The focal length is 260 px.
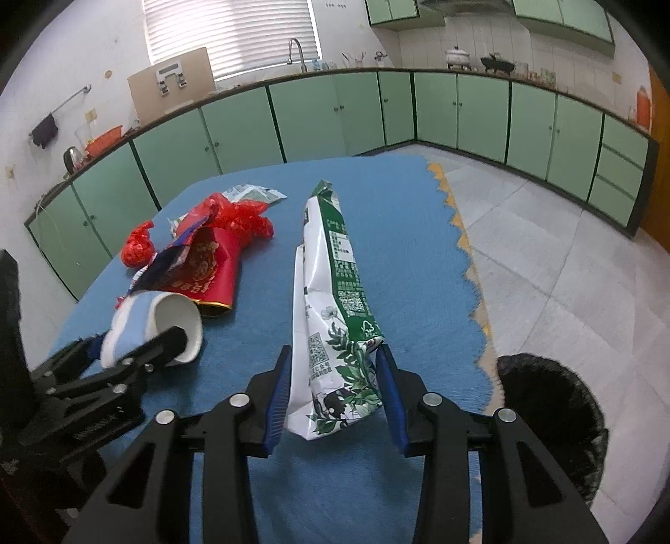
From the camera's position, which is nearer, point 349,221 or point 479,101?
point 349,221

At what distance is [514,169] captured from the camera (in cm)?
149.6

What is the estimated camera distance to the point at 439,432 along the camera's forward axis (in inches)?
2.37

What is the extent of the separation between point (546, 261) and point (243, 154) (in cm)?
175.8

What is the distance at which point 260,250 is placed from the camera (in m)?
0.261

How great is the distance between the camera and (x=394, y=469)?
0.343 ft

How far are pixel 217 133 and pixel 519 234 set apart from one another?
5.703ft

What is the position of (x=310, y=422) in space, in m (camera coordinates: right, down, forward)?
(-0.010, 0.058, 0.097)

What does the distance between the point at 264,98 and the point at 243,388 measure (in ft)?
5.521

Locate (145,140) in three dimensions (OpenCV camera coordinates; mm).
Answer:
(-1056, -807, 962)

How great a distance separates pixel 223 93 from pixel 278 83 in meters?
0.358

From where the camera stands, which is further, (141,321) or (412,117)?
(412,117)

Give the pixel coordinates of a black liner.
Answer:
[553, 423]

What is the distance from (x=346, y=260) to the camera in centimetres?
13.5

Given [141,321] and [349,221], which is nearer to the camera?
[141,321]

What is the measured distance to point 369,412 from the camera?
0.097 m

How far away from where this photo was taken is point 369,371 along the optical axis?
0.349 feet

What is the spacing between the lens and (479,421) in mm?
69
